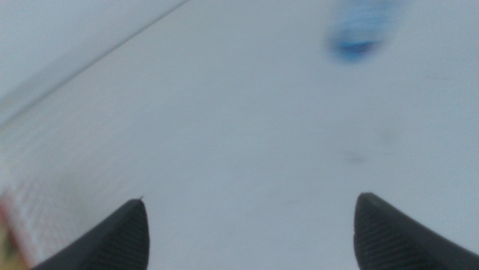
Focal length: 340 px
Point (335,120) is 0.0 cm above the work surface.
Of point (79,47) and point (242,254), point (79,47) is higher.
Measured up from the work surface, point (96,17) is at 7.3 cm.
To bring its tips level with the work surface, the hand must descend 32.7 cm.
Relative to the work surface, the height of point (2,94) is 5.5 cm.
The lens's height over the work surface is 44.8 cm.
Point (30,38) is 10.7 cm above the work surface.
